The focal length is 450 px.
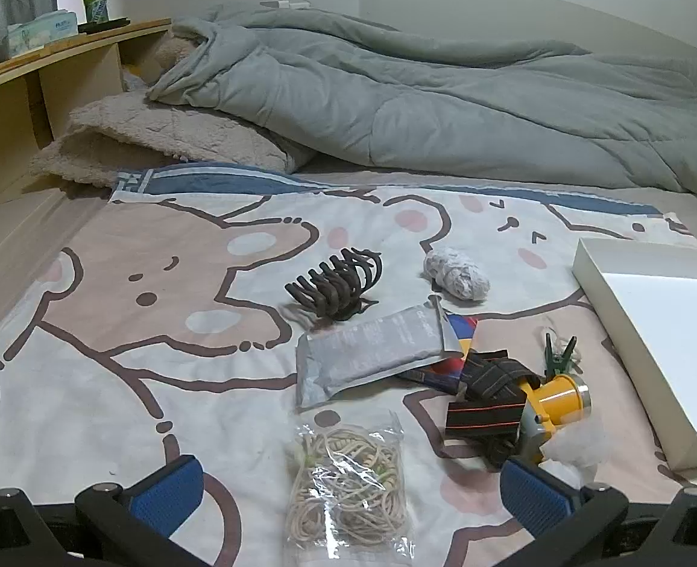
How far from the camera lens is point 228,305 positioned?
1.564 feet

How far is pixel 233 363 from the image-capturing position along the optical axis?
0.406m

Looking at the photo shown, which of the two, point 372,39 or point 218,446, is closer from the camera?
point 218,446

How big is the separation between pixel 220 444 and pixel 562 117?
85.5 cm

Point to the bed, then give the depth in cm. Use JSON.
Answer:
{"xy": [50, 397], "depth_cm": 35.8}

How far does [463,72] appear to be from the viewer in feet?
2.915

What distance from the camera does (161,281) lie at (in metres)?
0.502

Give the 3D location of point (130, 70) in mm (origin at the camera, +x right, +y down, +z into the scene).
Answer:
(-599, -620, 1061)

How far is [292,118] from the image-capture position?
2.521 ft

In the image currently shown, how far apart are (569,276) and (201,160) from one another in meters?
0.642

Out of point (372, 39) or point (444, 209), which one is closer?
point (444, 209)

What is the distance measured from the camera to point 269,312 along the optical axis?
472 mm

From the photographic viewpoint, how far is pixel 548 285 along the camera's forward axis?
1.727ft

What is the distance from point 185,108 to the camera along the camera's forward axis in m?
0.818

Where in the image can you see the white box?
(630, 312)

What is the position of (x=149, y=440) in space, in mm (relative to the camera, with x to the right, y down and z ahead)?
(-164, 123, 327)

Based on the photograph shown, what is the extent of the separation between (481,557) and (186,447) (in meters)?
0.235

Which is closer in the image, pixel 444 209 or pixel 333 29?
pixel 444 209

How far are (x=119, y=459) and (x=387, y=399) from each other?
233 mm
